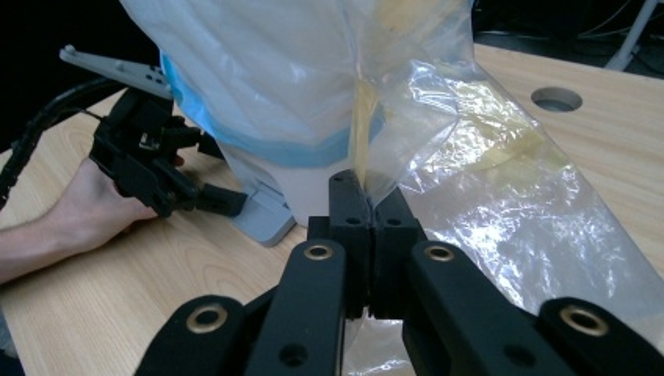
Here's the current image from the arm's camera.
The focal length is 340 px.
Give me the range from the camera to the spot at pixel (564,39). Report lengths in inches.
56.9 in or so.
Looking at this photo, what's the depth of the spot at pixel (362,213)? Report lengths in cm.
8.6 cm from the camera.
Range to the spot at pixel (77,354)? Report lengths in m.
The spot at pixel (77,354) sits about 0.254 m away.
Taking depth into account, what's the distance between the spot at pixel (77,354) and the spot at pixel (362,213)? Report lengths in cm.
Best guess: 28.6 cm.
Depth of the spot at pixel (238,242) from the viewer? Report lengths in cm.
Roughly 30.5 cm from the viewpoint.
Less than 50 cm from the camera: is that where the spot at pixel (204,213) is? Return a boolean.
True
